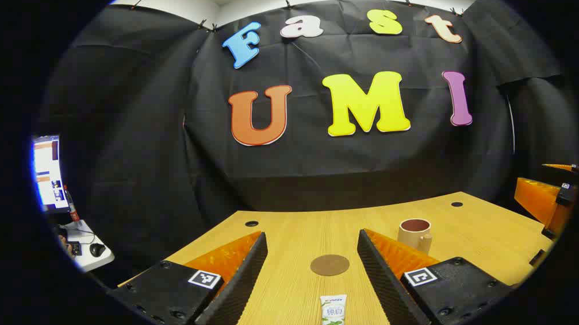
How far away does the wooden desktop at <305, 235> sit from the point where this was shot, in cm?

50.8

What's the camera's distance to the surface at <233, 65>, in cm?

75.8

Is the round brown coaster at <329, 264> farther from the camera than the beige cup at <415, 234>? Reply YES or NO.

YES

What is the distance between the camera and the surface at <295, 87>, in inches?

27.5

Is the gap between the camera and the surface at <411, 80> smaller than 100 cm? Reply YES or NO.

YES

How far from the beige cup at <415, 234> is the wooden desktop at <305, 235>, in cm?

32.2

